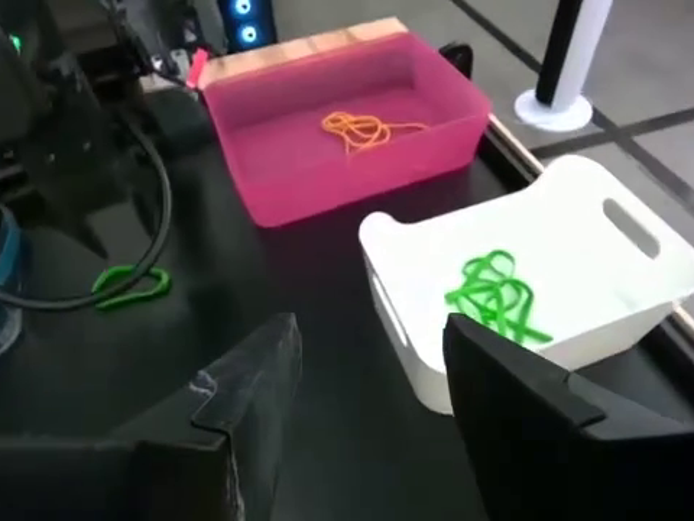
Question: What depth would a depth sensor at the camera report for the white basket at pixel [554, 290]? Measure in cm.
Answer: ~37.6 cm

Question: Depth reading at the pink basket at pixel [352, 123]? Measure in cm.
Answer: ~53.6 cm

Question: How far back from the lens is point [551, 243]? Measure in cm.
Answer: ~39.3 cm

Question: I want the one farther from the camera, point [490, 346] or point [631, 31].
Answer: point [631, 31]

